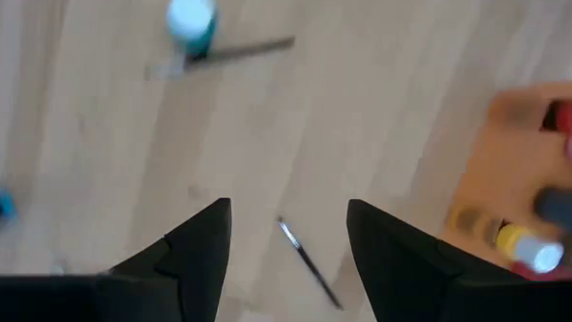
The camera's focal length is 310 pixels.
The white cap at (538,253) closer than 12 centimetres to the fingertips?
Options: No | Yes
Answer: No
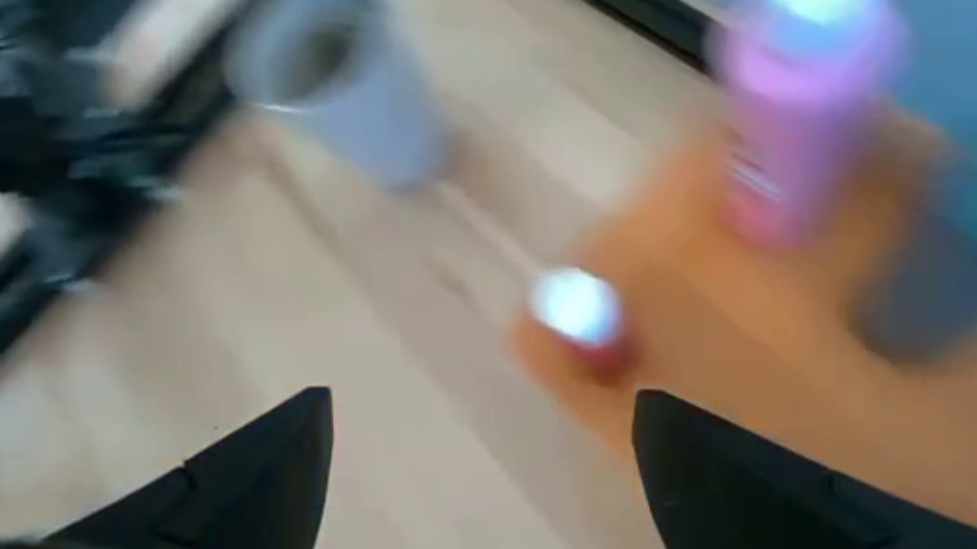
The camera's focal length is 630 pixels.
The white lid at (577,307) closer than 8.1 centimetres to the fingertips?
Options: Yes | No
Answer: No
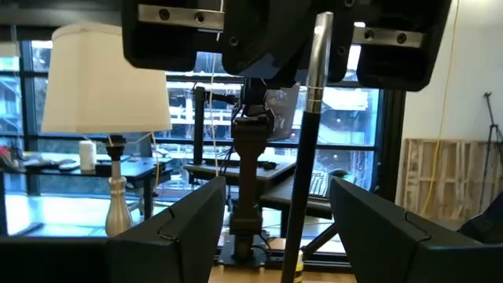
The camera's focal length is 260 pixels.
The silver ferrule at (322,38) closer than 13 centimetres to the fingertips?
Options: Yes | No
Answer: Yes
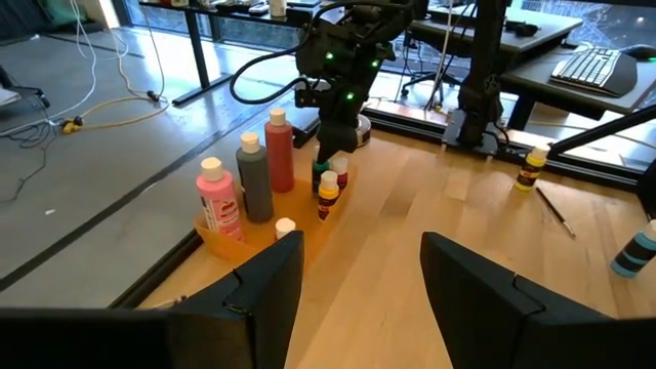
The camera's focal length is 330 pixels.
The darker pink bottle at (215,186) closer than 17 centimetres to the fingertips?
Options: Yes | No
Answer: No
